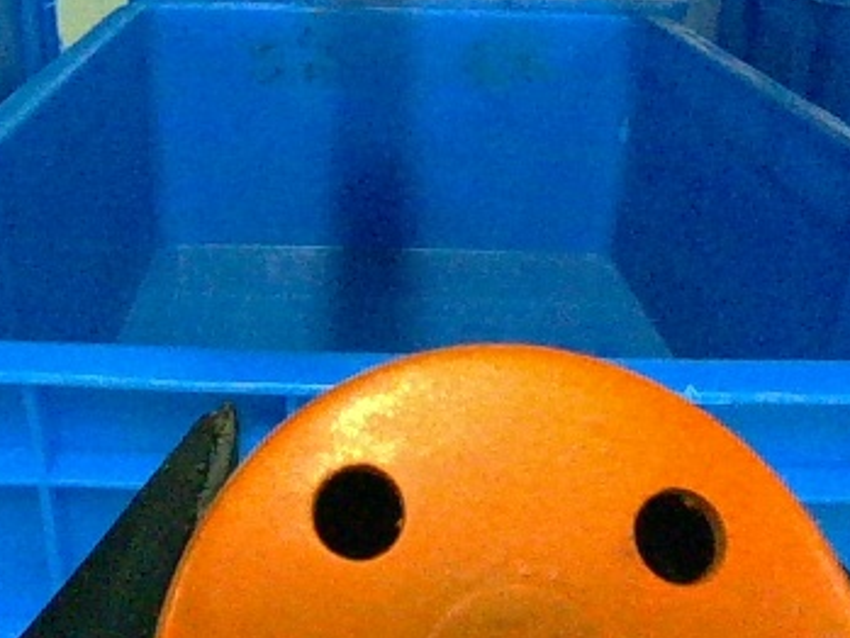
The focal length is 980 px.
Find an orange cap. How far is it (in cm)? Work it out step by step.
Location: (505, 566)
Edge pixels: (181, 564), (839, 564)
Apparent size = 839 - 181 = 658 px
Physical size: about 4.3 cm
Distance = focal length * physical size / apparent size = 980 * 4.3 / 658 = 6.4 cm
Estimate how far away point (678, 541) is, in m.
0.07
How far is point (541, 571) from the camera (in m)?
0.06
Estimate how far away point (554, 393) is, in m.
0.07
